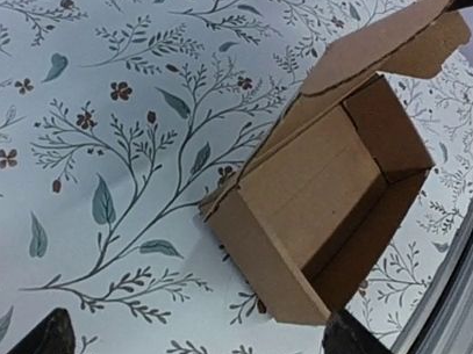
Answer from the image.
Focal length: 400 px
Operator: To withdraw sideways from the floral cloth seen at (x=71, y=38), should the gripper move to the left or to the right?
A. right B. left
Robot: A. right
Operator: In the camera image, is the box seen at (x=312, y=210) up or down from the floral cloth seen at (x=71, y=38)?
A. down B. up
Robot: A. down
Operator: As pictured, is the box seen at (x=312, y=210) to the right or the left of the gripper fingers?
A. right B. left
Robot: A. right
